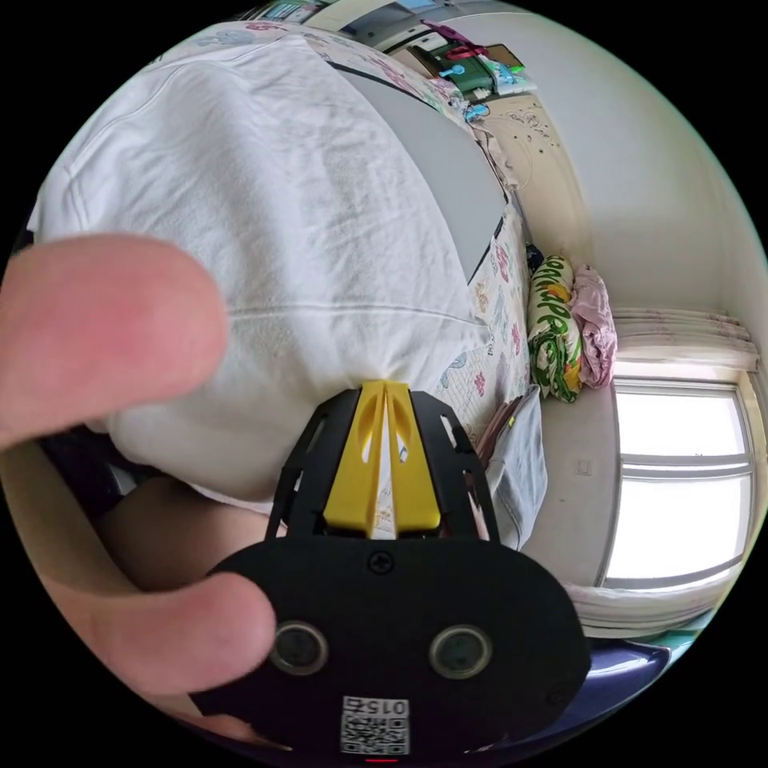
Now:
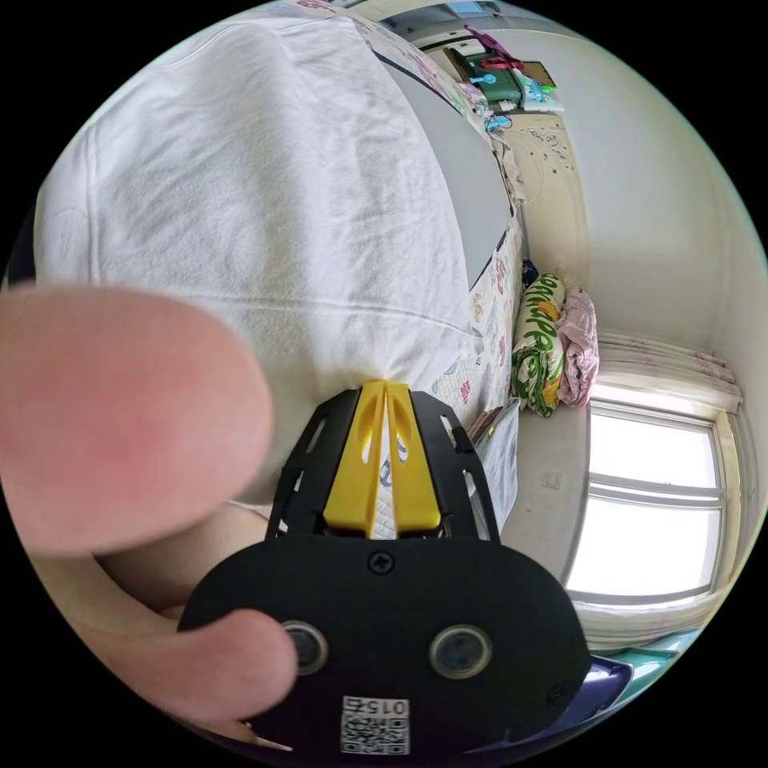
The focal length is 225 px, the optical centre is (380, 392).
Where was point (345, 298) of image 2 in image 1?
[328, 300]
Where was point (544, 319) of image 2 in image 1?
[555, 302]
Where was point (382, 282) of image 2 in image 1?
[366, 280]
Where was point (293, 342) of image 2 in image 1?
[281, 346]
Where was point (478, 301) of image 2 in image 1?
[482, 290]
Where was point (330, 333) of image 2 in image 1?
[316, 334]
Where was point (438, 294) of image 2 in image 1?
[430, 286]
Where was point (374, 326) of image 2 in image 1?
[363, 324]
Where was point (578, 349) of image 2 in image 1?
[593, 327]
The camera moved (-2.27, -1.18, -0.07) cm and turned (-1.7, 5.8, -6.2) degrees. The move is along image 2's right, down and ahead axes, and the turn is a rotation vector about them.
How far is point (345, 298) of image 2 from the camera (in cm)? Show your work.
Same point in image 1: (328, 300)
Lens distortion: small
With the camera's turn undone = (328, 300) rotated by (1.7, -5.8, 6.2) degrees = (314, 283)
Parallax in x = 314 − 345 = -31 px
Pixels from centre = 314 − 380 = -66 px
Depth = (focal length × move right − pixels from centre × move ahead) / parallax = (225 × (-2.27) − (-66) × (-0.07)) / (-31) = (-510.75 − 4.62) / (-31) = -515.37 / (-31) = 16.6 cm
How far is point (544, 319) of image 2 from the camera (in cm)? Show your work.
Same point in image 1: (555, 302)
Lens distortion: too large to triangulate
Depth by eye ≈ 128.3 cm
